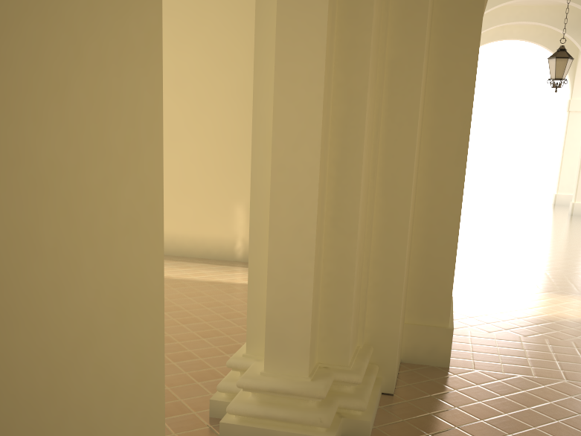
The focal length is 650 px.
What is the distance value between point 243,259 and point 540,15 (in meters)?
15.5

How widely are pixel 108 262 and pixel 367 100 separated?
4511mm

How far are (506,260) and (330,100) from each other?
31.0 feet

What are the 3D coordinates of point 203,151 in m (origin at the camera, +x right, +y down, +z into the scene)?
(-1.54, -1.16, 11.78)

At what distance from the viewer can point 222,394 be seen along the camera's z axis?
5.27 m

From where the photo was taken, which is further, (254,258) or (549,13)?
(549,13)

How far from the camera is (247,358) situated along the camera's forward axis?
17.2ft

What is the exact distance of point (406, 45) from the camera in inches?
216

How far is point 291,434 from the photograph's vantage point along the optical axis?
462cm

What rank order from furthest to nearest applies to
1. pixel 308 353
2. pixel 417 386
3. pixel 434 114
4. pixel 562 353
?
1. pixel 562 353
2. pixel 434 114
3. pixel 417 386
4. pixel 308 353

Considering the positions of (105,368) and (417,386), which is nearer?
(105,368)

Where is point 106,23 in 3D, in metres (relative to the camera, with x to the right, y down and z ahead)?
(-0.14, -0.14, 0.51)

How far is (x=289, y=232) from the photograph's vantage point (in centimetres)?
473

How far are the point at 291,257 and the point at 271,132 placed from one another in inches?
38.6

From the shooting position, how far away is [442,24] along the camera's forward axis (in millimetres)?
6363

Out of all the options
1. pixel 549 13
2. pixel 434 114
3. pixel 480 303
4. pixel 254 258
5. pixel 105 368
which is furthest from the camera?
pixel 549 13

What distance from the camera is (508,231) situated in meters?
17.7

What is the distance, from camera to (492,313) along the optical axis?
892cm

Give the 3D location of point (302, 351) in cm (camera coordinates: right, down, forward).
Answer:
(9, 100, 481)

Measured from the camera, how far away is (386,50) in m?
5.50

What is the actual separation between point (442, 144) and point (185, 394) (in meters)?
3.40

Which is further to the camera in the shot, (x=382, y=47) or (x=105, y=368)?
(x=382, y=47)

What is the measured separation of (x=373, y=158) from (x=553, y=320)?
472 cm
